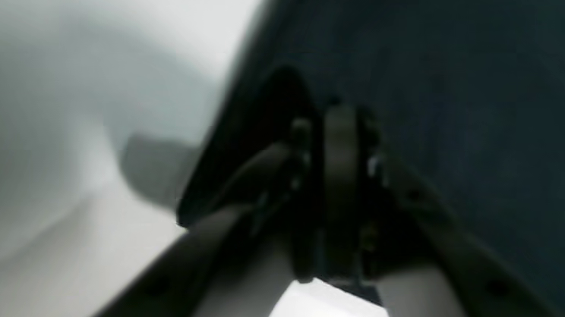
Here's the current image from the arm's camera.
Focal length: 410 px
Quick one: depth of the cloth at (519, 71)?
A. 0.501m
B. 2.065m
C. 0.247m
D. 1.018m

C.

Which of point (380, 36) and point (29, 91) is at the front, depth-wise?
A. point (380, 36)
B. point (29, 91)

B.

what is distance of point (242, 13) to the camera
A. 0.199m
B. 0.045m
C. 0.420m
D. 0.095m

A.

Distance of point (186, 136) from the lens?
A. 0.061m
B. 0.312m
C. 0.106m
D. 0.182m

D.

